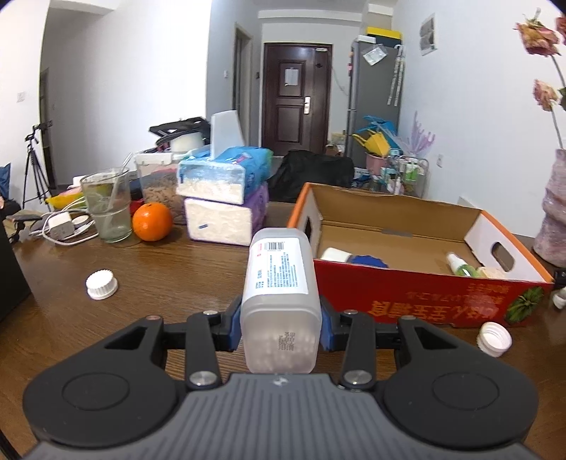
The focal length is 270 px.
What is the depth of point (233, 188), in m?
0.340
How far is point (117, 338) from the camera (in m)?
0.073
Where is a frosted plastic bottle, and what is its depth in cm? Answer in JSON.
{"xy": [279, 315], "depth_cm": 11.3}
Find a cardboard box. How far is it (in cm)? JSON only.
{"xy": [407, 232], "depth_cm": 43.0}
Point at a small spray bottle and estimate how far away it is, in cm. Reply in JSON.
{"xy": [460, 269], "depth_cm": 29.4}
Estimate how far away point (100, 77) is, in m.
2.257
